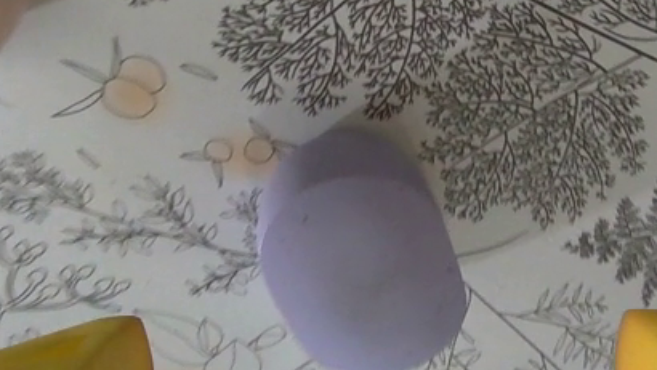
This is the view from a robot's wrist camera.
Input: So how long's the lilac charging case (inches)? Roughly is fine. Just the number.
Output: 2
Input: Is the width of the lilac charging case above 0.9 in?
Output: yep
